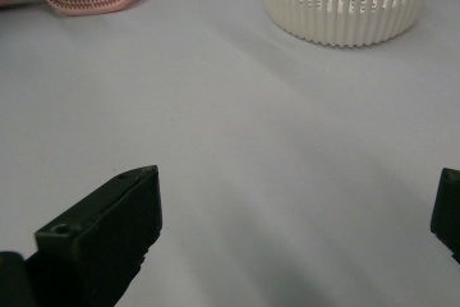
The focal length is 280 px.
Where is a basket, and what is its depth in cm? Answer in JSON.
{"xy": [345, 21], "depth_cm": 20.7}
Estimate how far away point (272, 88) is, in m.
0.21
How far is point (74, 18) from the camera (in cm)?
32.1
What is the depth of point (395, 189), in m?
0.15
